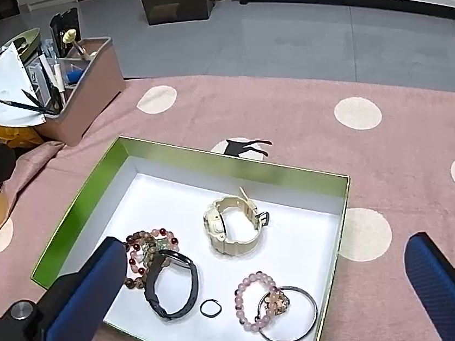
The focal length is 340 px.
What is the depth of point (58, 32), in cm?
46.4
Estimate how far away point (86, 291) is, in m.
0.080
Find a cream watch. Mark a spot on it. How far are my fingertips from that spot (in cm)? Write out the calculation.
Where the fingertips would meet: pixel (271, 234), depth ≈ 12.9 cm
Cream watch: pixel (213, 222), depth ≈ 32.9 cm
Forward = object depth - fingertip depth = 32.9 - 12.9 = 20.0 cm
Right of the fingertips ≈ -5.6 cm
Down from the fingertips ≈ 4.4 cm
Total distance = sqrt(forward^2 + right^2 + down^2) = sqrt(20.0^2 + (-5.6)^2 + 4.4^2) = 21.2 cm
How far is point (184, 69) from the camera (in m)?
1.389
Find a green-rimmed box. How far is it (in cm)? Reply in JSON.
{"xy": [143, 185], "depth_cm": 41.5}
